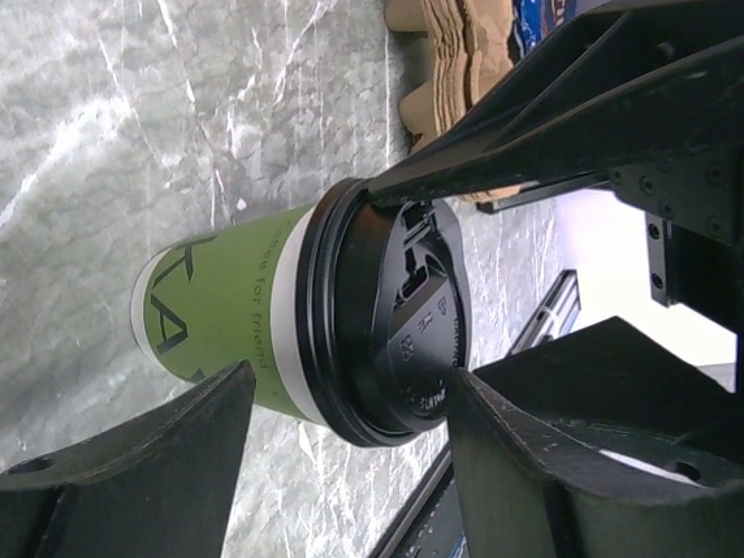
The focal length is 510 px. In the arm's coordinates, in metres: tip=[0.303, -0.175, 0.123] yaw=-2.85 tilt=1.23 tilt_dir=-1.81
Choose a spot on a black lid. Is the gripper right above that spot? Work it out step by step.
Black lid: pixel (388, 295)
Going straight down, the gripper lands at: (347, 375)
Offset right in the image ≈ 0.003 m
Offset up in the image ≈ 0.023 m
Image right, in the arm's axes = (cos(yaw), sin(yaw)) = (cos(-2.85), sin(-2.85)) = (-0.958, -0.287)
Image up, in the arm's axes = (-sin(yaw), cos(yaw)) = (0.287, -0.958)
Move = offset right × image right + offset up × image up = 0.003 × (-0.958, -0.287) + 0.023 × (0.287, -0.958) = (0.004, -0.023) m
Goal = tip + move = (0.303, -0.175) + (0.004, -0.023) = (0.307, -0.198) m
Length of the move = √(0.004² + (-0.023)²) = 0.023 m
Lined up (within 0.02 m)? 0.023 ≥ 0.02, so no
